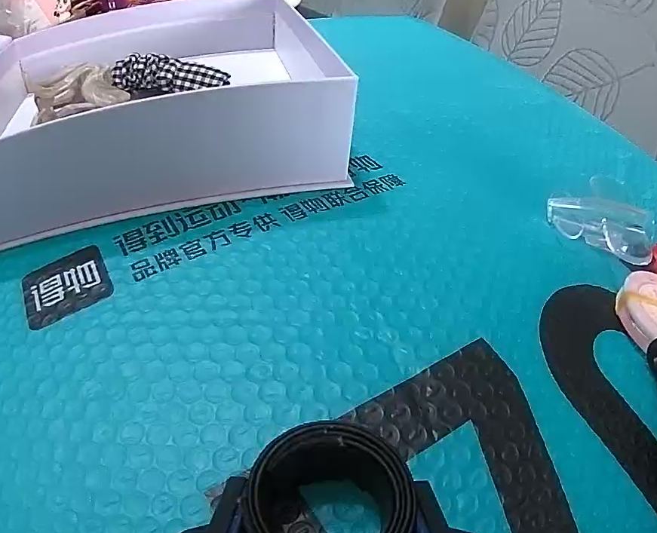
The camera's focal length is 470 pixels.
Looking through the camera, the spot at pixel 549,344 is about 6.4 in away.
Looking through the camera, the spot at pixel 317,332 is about 6.2 in away.
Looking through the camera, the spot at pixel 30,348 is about 5.7 in away.
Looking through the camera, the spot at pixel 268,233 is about 7.6 in away.
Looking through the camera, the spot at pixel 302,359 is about 5.9 in away.
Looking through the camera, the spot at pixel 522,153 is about 10.6 in away.
